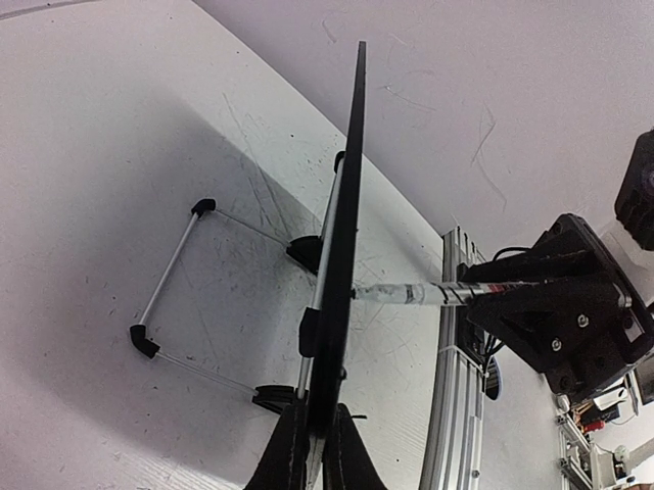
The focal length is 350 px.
Say the depth of the spot at pixel (310, 228). A rough figure will do. About 40 cm.
Report the point-to-point distance between the spot at pixel (229, 70) and the spot at pixel (121, 277). A rough figure will do. About 37 cm.
the spot at pixel (229, 70) vs the spot at pixel (58, 434), which is further away The spot at pixel (229, 70).
Distance of the spot at pixel (318, 105) from the lens? A rough figure will do. About 62 cm.
By what amount is the spot at pixel (454, 368) deeper than the spot at pixel (121, 277)? A rough figure will do. About 21 cm.
What distance separates the spot at pixel (160, 421) from the camera? A rough figure will do. About 19 cm.
